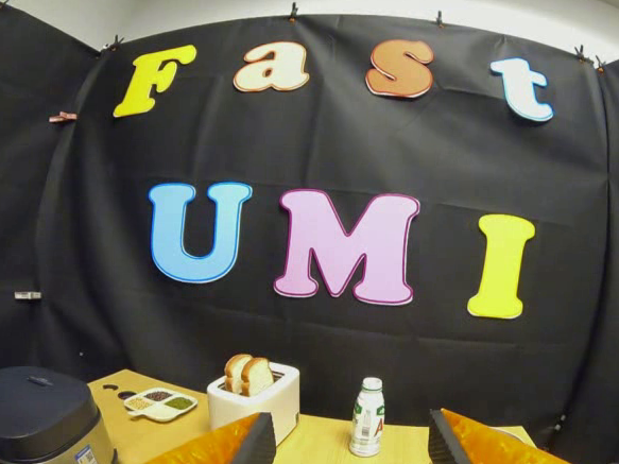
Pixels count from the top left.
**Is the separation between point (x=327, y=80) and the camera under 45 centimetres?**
No.

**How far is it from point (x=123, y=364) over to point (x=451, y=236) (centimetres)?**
Estimated: 109.1 centimetres.

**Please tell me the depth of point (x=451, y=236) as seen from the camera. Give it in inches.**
33.0 inches, roughly.

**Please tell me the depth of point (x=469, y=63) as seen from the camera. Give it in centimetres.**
It's about 92.7 centimetres away.

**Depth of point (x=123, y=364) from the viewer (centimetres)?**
90.3 centimetres or so.

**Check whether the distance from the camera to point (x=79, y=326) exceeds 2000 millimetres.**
No.

